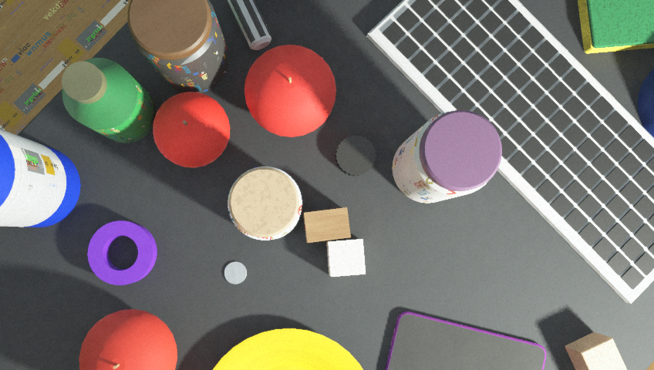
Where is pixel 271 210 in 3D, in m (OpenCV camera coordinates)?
(-0.044, 0.020, 0.535)

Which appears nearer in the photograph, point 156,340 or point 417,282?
point 156,340

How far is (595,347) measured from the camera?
61.1 cm

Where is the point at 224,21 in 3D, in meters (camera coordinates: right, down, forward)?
(-0.099, -0.158, 0.657)

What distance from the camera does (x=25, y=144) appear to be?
0.53m

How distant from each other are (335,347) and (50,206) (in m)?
0.28

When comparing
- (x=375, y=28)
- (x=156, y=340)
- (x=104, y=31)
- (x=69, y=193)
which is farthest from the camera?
(x=104, y=31)

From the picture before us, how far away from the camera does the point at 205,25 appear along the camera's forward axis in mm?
522

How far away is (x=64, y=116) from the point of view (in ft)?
2.11

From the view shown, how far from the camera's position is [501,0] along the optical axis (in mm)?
658

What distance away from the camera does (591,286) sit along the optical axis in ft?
2.15

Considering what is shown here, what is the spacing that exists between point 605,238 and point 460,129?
0.23m

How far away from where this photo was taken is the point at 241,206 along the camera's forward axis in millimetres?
534

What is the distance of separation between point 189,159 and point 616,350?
418 millimetres

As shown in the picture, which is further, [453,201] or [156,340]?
[453,201]

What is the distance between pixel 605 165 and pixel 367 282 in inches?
9.92

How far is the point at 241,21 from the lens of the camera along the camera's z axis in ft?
2.09

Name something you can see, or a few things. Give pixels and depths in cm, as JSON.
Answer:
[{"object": "bottle", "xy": [108, 99], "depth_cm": 53.3}, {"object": "cap", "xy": [355, 156], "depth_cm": 63.9}, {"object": "jar", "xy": [180, 42], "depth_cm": 52.0}]
